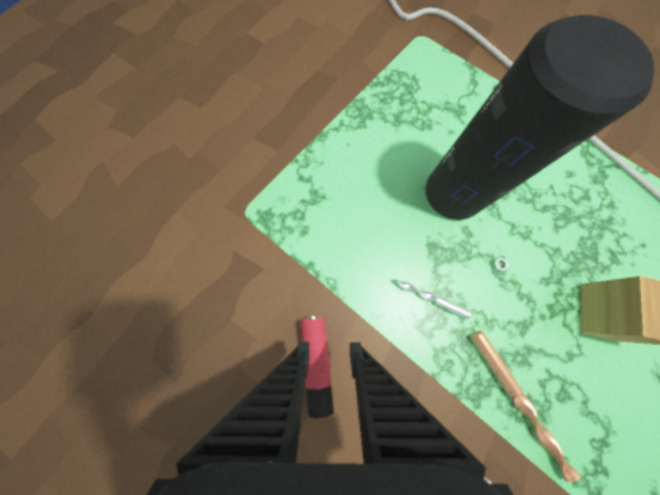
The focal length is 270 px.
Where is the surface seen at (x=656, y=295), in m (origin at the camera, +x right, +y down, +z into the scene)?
(0.215, 0.032, 0.183)

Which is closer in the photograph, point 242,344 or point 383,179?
point 242,344

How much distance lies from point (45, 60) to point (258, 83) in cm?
22.3

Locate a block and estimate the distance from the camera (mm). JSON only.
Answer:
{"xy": [628, 310], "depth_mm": 188}

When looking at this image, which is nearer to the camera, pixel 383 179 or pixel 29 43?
pixel 383 179

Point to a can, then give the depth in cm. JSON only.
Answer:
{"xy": [543, 111], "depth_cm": 12.2}

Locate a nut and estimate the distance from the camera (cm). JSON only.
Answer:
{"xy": [503, 264], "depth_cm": 22.8}

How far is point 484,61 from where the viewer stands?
0.936ft

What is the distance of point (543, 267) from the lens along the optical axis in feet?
0.756

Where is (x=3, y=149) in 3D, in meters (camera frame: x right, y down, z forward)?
(-0.304, -0.091, 0.246)

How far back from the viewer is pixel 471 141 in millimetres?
166

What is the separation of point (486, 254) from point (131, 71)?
0.385 meters

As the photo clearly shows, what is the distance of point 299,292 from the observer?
0.723 feet

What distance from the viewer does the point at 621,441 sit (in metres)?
0.199

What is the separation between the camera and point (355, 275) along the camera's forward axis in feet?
0.737

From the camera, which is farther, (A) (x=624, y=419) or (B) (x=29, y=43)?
(B) (x=29, y=43)

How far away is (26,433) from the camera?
19.1 cm

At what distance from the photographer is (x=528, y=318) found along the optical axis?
0.219m

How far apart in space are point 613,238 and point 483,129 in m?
0.189

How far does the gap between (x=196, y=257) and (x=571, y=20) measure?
0.870 ft

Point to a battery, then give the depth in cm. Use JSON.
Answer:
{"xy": [318, 368], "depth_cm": 18.9}
